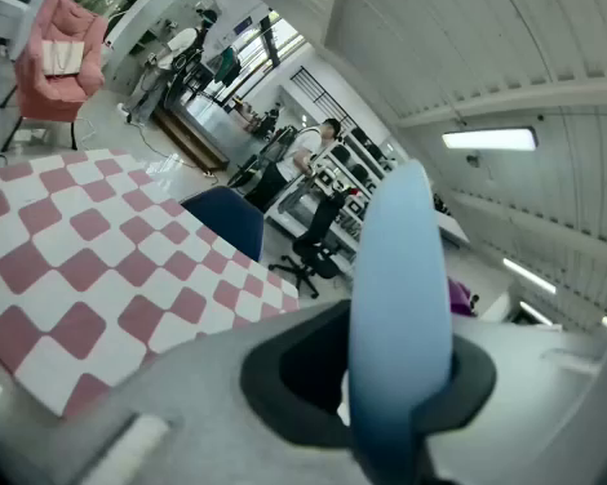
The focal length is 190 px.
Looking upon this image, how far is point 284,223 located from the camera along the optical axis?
305.9 cm

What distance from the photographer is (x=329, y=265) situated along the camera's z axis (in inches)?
84.92

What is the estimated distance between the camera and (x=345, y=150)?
8.527ft

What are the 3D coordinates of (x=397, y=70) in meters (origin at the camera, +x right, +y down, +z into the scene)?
(1.123, -2.281, 1.749)

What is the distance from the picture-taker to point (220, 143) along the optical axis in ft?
10.134

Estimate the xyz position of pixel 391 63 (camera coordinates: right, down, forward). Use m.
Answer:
(1.038, -2.350, 1.716)

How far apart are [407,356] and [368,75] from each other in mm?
3650

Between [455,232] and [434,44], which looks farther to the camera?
[455,232]

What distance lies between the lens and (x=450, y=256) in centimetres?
370.4

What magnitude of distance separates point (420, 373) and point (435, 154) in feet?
12.269

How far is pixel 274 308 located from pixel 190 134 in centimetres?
309.8

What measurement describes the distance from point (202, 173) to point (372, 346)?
2965 millimetres

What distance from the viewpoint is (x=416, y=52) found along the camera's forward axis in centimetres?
125.8

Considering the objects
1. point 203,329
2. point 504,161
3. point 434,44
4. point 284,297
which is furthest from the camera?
point 504,161

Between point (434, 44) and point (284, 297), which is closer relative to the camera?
point (284, 297)

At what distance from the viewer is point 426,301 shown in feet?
0.225

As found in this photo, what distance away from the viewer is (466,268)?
136.10 inches

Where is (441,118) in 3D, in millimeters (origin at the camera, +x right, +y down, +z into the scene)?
(1674, -1555, 1717)

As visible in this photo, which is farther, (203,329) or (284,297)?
(284,297)

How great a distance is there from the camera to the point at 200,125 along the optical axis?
2926mm

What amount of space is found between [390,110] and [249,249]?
333.6cm

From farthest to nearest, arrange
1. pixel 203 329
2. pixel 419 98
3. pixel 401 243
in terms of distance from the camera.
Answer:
1. pixel 419 98
2. pixel 203 329
3. pixel 401 243
